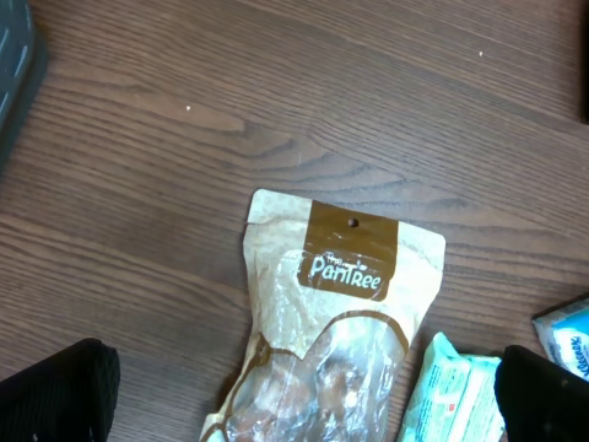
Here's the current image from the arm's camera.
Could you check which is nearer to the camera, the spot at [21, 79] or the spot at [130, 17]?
The spot at [21, 79].

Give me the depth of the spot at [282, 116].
309 mm.

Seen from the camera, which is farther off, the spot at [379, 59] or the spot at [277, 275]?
The spot at [379, 59].

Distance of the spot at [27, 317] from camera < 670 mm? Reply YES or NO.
YES.

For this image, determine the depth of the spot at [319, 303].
278 mm.

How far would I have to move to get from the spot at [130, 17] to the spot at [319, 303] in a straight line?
256 mm.

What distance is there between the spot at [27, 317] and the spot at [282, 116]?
238 mm.

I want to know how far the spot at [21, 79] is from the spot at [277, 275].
209 mm.

